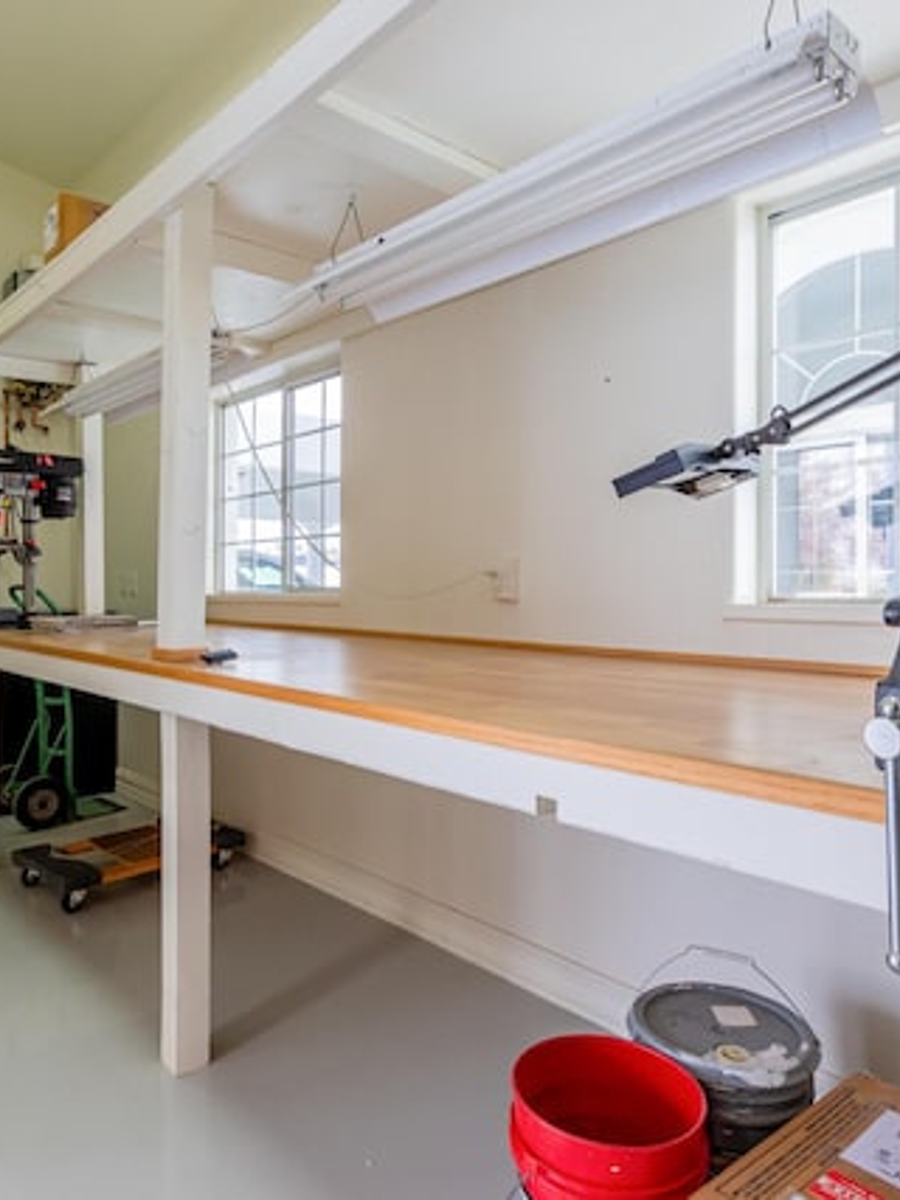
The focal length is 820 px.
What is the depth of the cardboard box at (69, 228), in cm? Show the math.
Edge pixels: (43, 263), (107, 203)
True span ≈ 29.0 cm
Apparent span = √((107 - 43)² + (263 - 203)²) = 88 px
Distance = focal length · true span / apparent span = 820 · 29.0 / 88 = 270.2 cm
